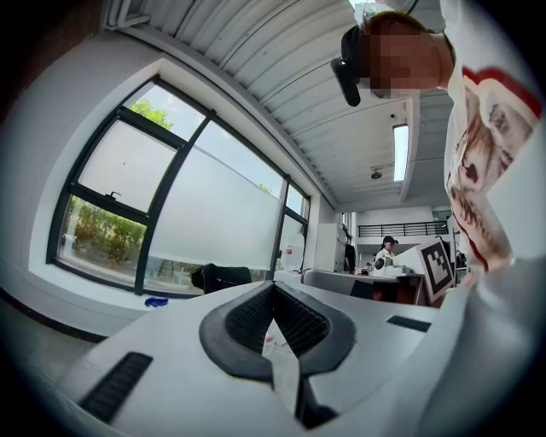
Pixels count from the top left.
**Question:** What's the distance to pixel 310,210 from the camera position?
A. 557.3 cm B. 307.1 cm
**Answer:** B. 307.1 cm

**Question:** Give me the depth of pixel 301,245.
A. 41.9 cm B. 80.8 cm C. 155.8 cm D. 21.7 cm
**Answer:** C. 155.8 cm

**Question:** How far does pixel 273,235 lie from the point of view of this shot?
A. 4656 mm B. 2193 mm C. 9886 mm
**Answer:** B. 2193 mm

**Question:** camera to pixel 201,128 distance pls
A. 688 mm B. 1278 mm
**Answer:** B. 1278 mm

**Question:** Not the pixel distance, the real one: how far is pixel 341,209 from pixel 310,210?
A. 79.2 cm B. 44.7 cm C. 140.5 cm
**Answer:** C. 140.5 cm

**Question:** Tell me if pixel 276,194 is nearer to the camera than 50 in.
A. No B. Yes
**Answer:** A. No

